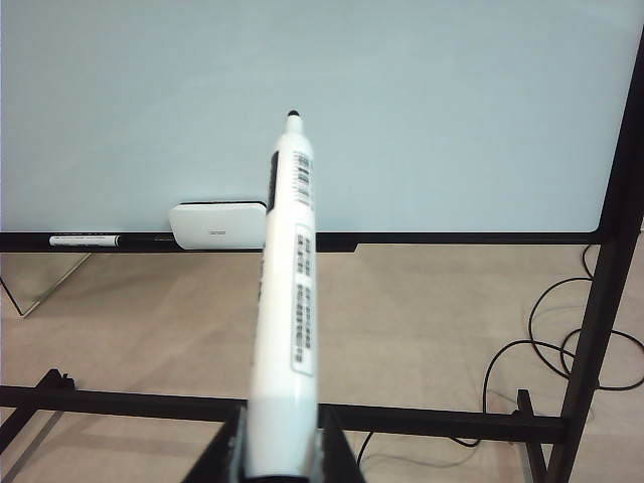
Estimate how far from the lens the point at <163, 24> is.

The depth is 0.484 m.

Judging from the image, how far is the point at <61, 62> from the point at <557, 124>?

Somewhere around 0.551 m.

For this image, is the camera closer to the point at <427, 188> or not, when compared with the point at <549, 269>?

yes

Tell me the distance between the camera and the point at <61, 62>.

About 0.526 m from the camera.

